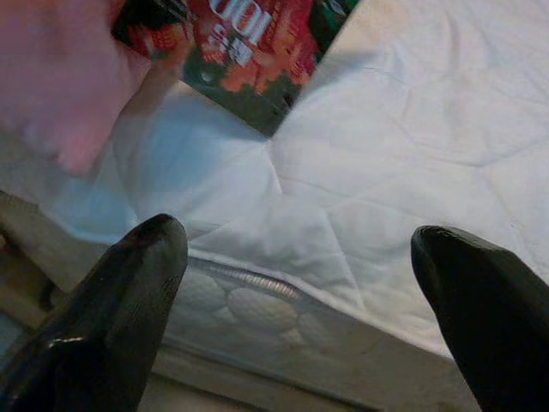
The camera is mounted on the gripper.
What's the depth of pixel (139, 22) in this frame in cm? 22.7
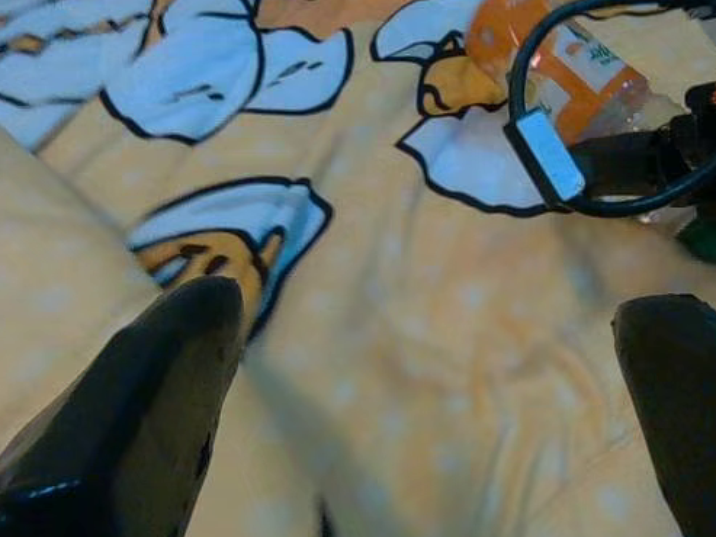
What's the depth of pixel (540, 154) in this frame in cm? 18.6
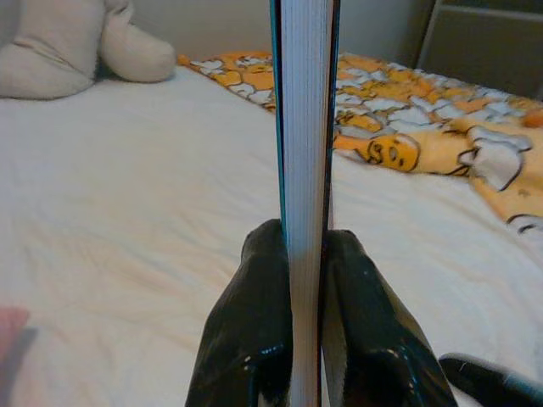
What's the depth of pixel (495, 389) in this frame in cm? 18.6
